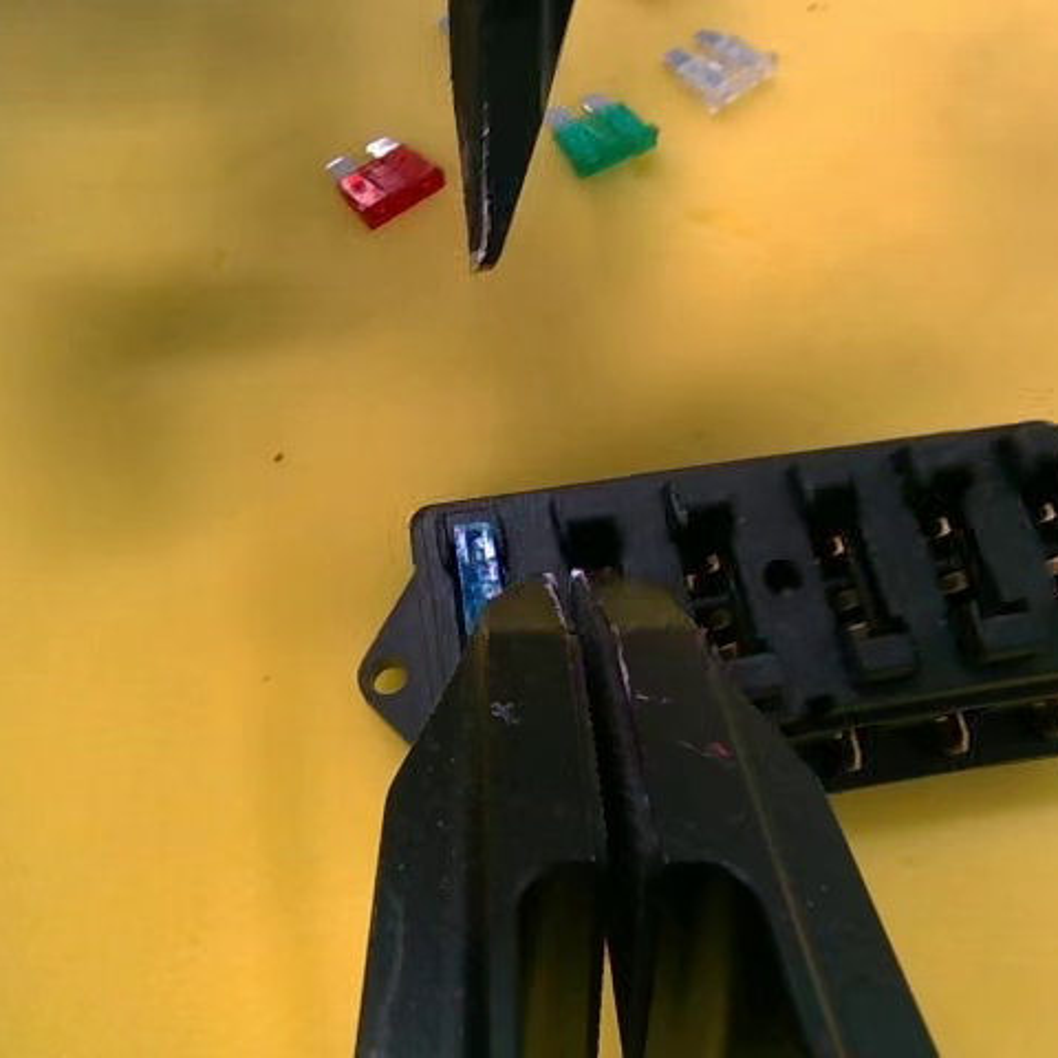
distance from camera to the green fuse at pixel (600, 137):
17.4 cm.
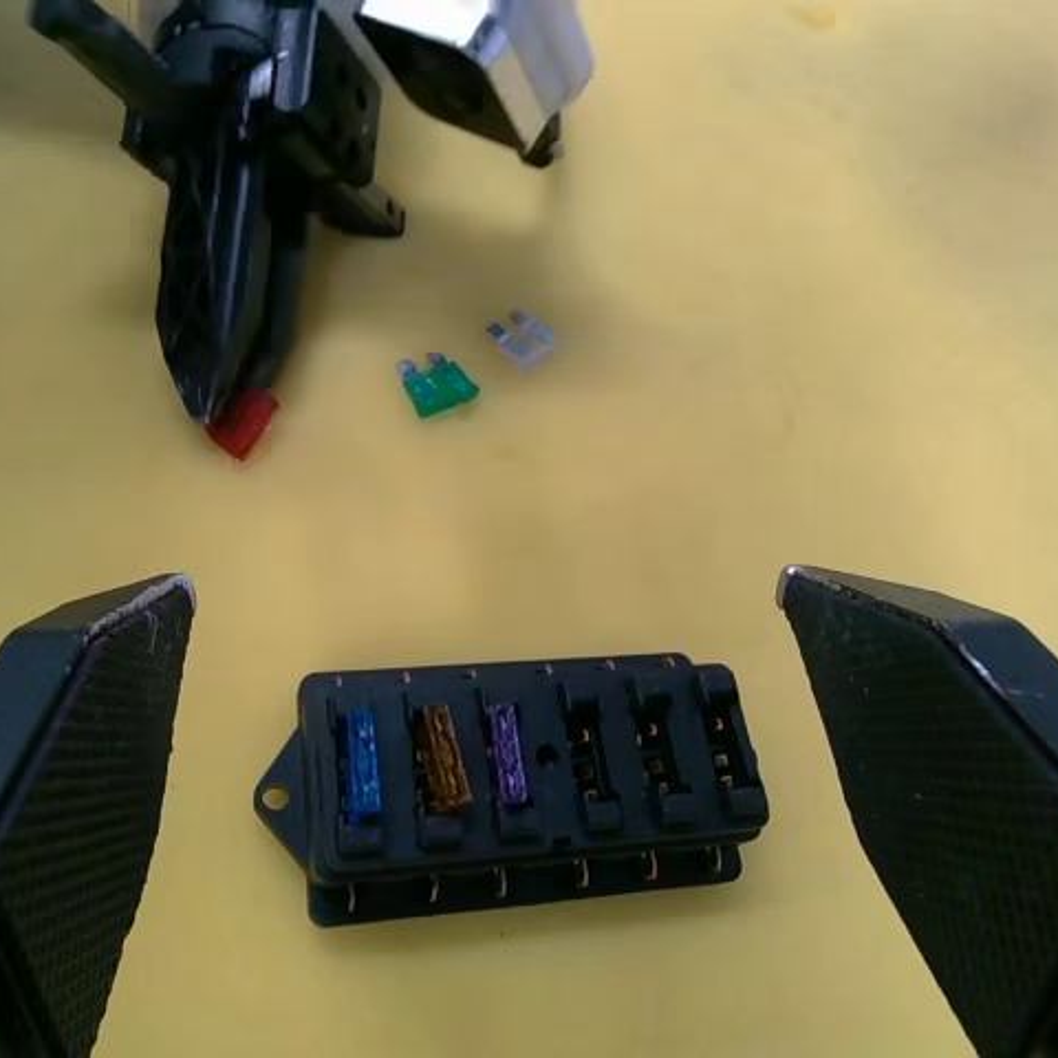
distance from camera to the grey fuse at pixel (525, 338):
25.7 cm.
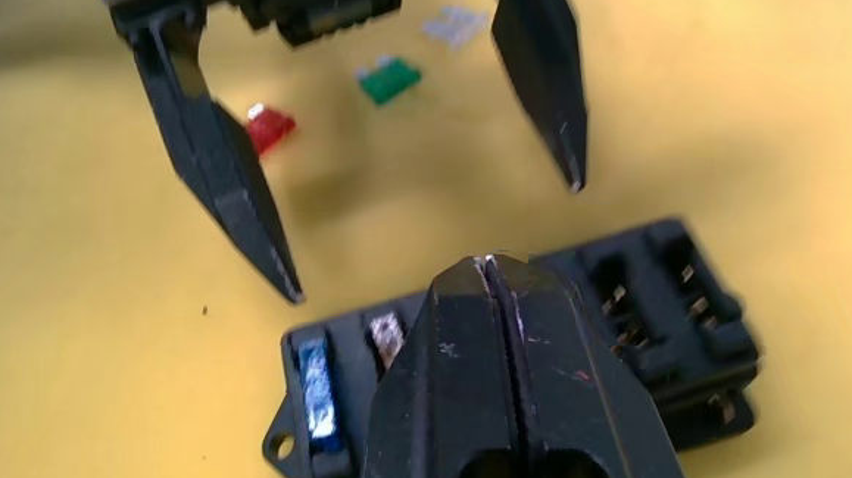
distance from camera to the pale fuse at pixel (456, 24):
20.8 cm.
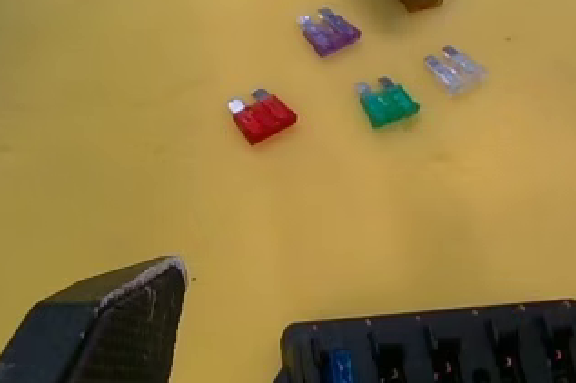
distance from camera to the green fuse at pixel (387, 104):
24.8 cm.
